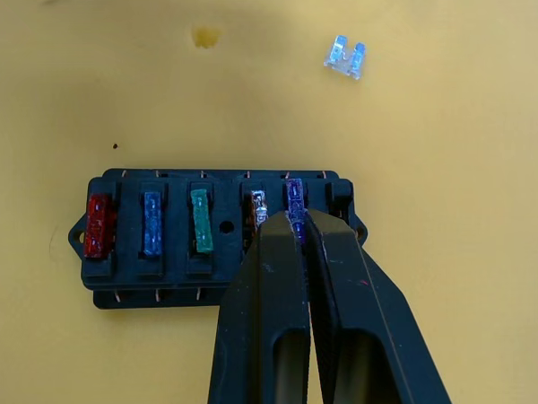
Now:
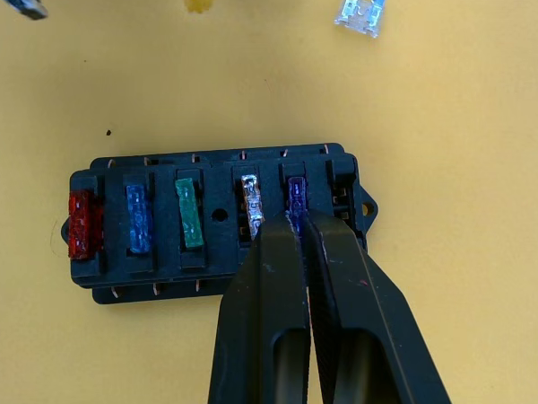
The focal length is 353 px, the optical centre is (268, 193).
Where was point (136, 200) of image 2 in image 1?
[152, 206]
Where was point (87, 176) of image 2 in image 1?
[105, 182]
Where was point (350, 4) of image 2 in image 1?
[336, 50]
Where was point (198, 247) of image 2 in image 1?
[207, 253]
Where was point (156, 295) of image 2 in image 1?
[157, 302]
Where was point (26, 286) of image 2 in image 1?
[23, 291]
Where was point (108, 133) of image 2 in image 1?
[115, 146]
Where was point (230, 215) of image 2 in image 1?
[236, 228]
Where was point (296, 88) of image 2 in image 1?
[290, 118]
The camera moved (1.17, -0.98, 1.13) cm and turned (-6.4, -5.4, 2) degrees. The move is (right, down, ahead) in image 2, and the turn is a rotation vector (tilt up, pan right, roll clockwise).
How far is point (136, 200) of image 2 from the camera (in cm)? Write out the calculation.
Match in image 1: (152, 206)
Lens distortion: small
Corrected for the turn = (152, 206) rotated by (6.4, 5.4, -2) degrees = (188, 170)
Shift in x = 188 - 136 = 52 px
Pixels from centre = 188 - 268 = -80 px
Depth = (focal length · move right - pixels from centre · move ahead) / shift = (353 · 1.17 - (-80) · 1.13) / 52 = (413.01 - (-90.4)) / 52 = 503.41 / 52 = 9.7 cm
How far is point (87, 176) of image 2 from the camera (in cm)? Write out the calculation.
Match in image 1: (105, 182)
Lens distortion: small
Corrected for the turn = (105, 182) rotated by (6.4, 5.4, -2) degrees = (142, 148)
Shift in x = 142 - 87 = 55 px
Pixels from centre = 142 - 268 = -126 px
Depth = (focal length · move right - pixels from centre · move ahead) / shift = (353 · 1.17 - (-126) · 1.13) / 55 = (413.01 - (-142.38)) / 55 = 555.39 / 55 = 10.1 cm
